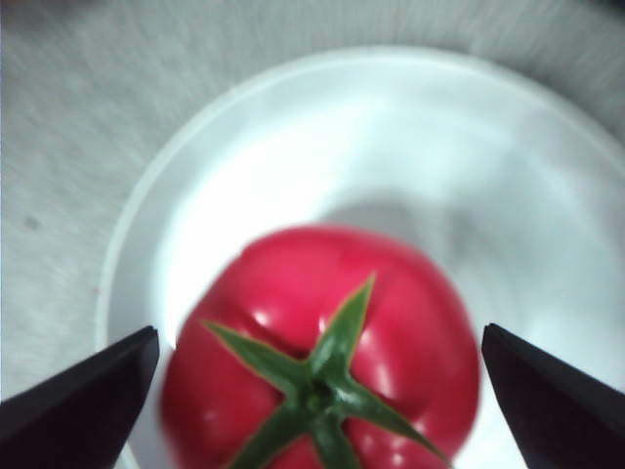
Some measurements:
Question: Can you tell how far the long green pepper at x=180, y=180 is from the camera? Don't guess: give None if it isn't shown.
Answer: None

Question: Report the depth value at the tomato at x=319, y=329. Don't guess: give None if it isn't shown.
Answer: Estimated at 10cm.

